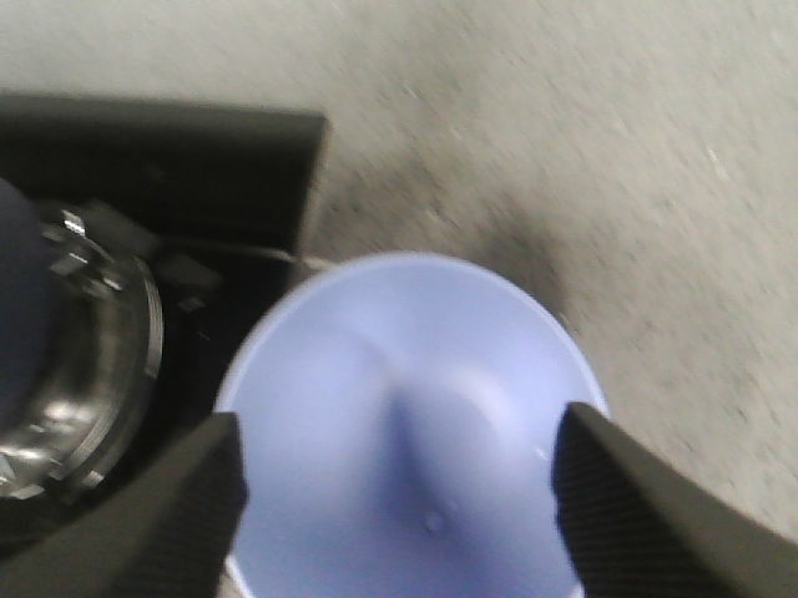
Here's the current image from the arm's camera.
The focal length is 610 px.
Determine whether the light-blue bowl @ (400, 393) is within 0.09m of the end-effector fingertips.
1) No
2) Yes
1) No

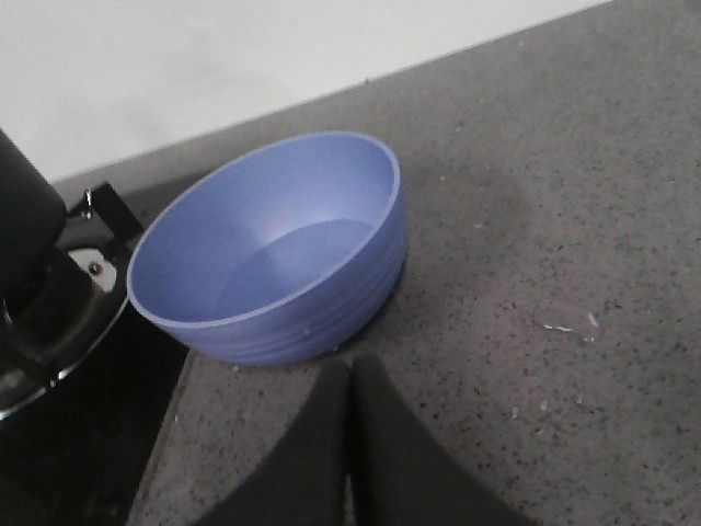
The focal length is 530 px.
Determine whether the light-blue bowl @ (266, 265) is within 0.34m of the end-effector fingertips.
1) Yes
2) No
1) Yes

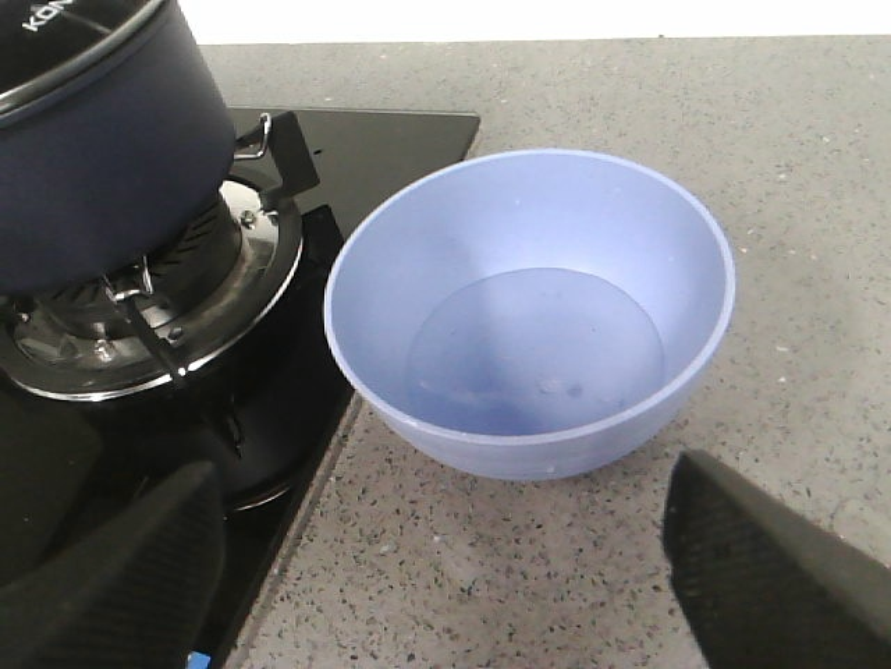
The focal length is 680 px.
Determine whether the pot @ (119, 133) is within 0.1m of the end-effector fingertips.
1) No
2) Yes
1) No

